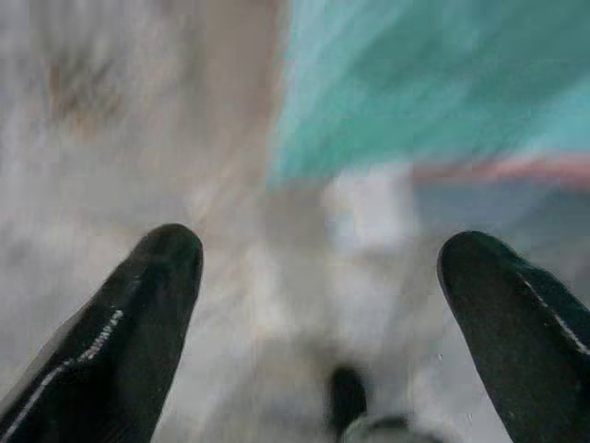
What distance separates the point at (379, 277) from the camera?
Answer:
0.659m
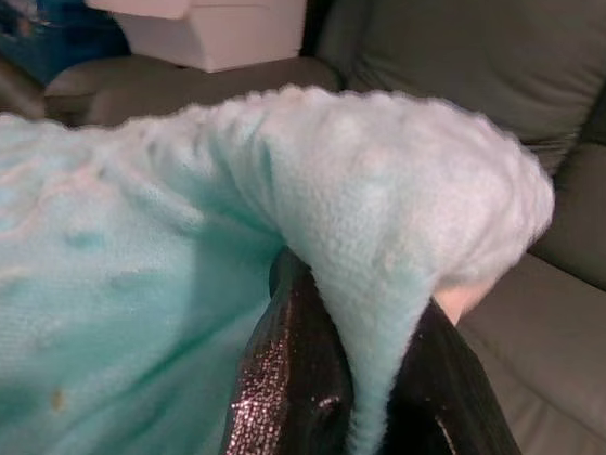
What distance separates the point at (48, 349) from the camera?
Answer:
0.095m
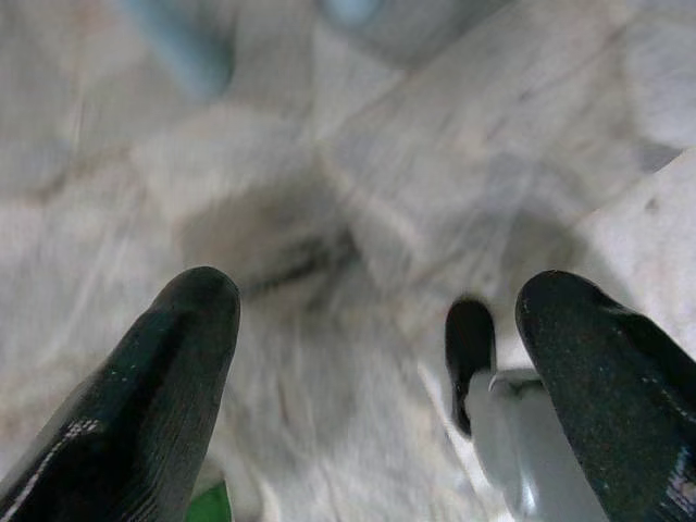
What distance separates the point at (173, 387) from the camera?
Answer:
0.066m
